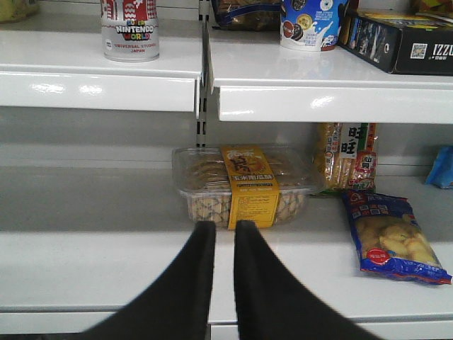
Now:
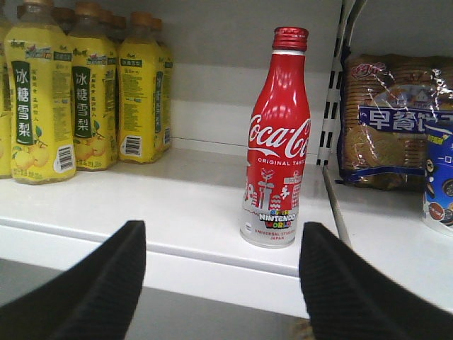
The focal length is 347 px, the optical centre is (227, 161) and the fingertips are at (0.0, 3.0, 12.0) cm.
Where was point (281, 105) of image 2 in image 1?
out of view
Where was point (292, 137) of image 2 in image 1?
out of view
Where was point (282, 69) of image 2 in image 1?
out of view
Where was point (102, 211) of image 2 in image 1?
out of view
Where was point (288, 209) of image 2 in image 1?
[144, 19]
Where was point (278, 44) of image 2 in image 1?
out of view
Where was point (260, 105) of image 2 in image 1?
out of view
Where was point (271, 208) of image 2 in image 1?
[126, 18]
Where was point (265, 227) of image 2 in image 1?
[123, 39]
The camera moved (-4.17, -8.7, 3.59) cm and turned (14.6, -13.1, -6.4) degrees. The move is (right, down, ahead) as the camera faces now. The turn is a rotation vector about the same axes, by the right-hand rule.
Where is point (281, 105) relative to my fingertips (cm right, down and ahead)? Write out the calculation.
Match in image 1: out of view, so can't triangulate
Depth ≈ 27.7 cm
Right of the camera = (x − centre x) × depth ÷ focal length = (281 − 227) × 27.7 ÷ 347 = 4.3 cm
Down from the camera = (y − centre y) × depth ÷ focal length = (105 − 161) × 27.7 ÷ 347 = -4.5 cm
From the fingertips = (right, down, depth) − fingertips = (4.3, -4.5, 27.7) − (0.0, 3.0, 12.0) = (4.3, -7.5, 15.7) cm
Between the fingers? no
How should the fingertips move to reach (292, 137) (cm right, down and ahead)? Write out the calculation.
Match in image 1: out of view, so can't triangulate
Depth ≈ 28.0 cm
Right of the camera = (x − centre x) × depth ÷ focal length = (292 − 227) × 28.0 ÷ 347 = 5.2 cm
Down from the camera = (y − centre y) × depth ÷ focal length = (137 − 161) × 28.0 ÷ 347 = -1.9 cm
From the fingertips = (right, down, depth) − fingertips = (5.2, -1.9, 28.0) − (0.0, 3.0, 12.0) = (5.2, -4.9, 16.0) cm
Between the fingers? no
